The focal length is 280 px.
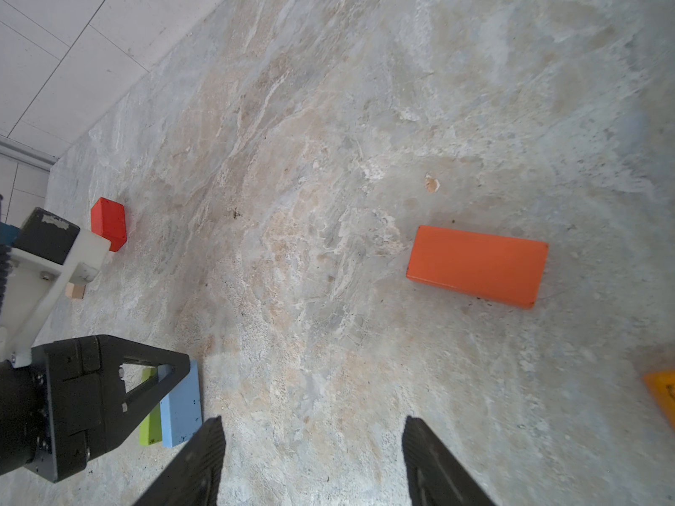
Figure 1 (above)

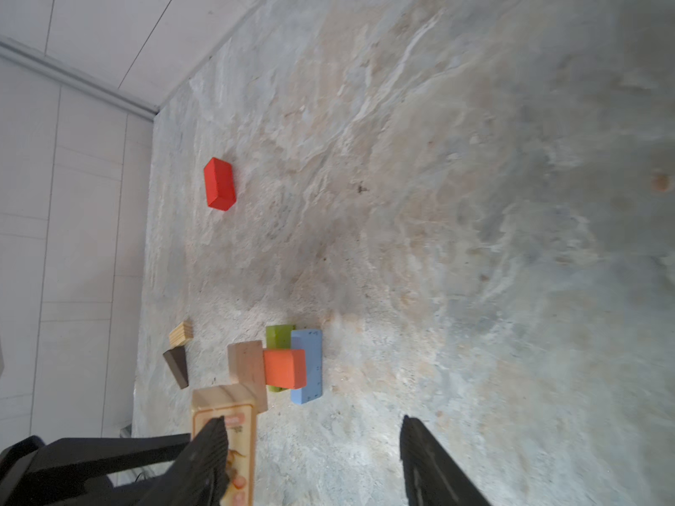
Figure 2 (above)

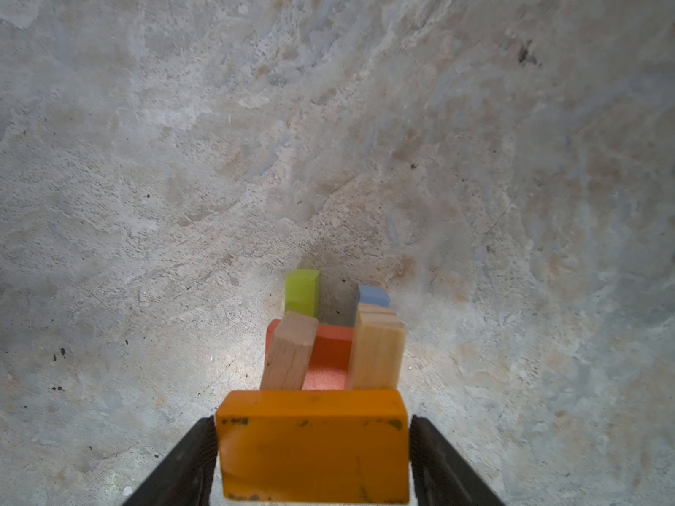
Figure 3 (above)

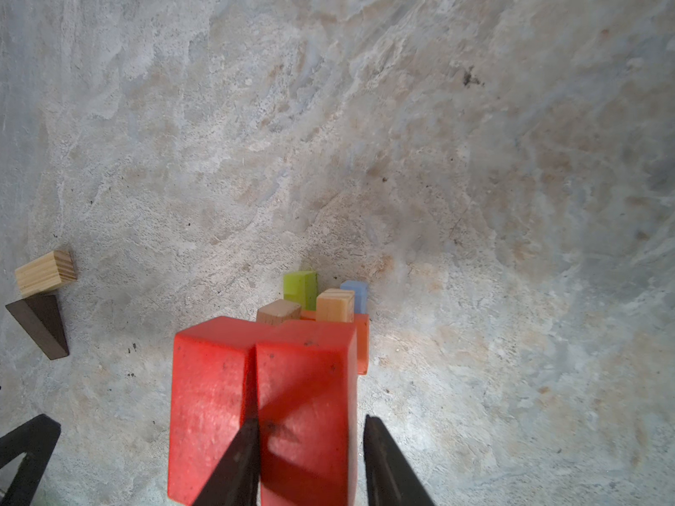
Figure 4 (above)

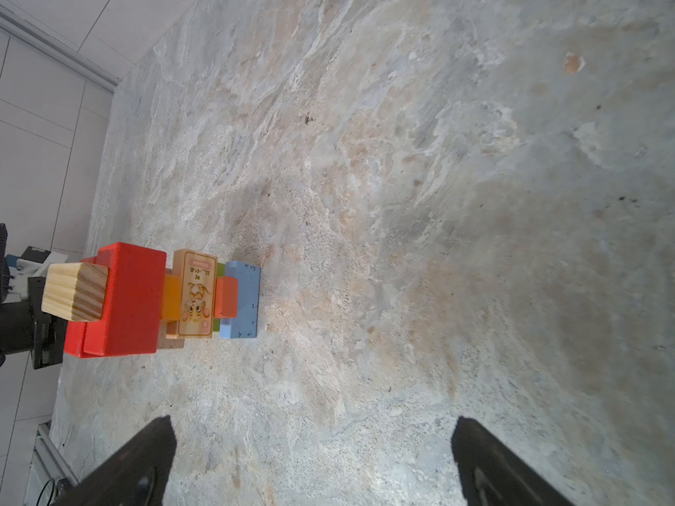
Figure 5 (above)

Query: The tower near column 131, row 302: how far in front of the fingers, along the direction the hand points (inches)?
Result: 3.2 inches more.
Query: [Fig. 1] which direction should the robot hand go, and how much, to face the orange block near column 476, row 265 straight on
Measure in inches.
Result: Shift it 3.4 inches to the right and 1.0 inches up.
